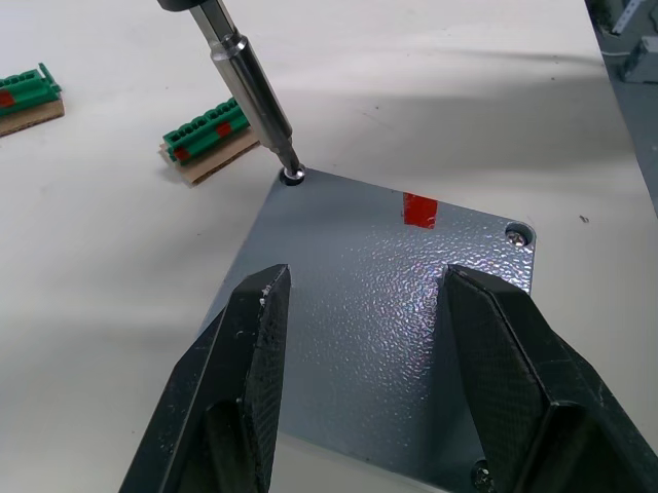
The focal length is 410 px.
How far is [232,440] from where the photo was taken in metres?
0.061

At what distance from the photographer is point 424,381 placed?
8.9cm

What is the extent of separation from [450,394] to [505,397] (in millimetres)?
22

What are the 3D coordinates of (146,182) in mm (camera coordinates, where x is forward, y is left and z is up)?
(191, 87, 31)

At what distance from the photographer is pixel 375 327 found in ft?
0.311

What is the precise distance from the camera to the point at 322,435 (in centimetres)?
9.0

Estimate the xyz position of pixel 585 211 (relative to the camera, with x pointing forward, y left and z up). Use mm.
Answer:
(182, -116, 16)

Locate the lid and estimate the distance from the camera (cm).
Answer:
(350, 248), 10.4 cm

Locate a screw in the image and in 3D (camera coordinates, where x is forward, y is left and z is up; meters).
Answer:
(519, 236), at (0.113, -0.053, 0.003)

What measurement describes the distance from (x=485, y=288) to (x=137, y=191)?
16.7cm

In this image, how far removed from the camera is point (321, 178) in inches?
4.60

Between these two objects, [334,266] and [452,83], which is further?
[452,83]

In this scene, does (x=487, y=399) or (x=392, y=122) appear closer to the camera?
(x=487, y=399)

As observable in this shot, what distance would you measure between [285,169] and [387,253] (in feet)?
0.128

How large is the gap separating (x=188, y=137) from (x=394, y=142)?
0.099 meters

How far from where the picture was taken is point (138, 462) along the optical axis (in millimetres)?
53

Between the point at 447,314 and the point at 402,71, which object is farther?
the point at 402,71

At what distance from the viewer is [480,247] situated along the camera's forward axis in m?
0.111

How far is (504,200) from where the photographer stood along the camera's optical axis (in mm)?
184
